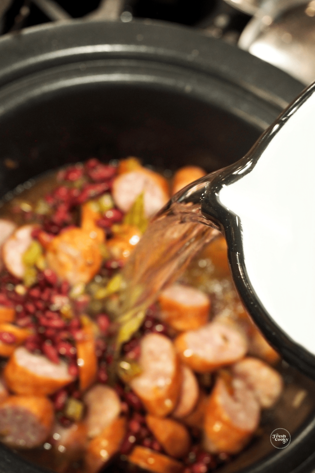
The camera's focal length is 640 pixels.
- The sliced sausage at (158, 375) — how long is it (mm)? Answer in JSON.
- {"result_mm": 42}
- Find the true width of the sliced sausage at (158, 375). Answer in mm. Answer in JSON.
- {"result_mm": 26}
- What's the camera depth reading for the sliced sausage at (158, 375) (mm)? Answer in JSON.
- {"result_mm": 327}
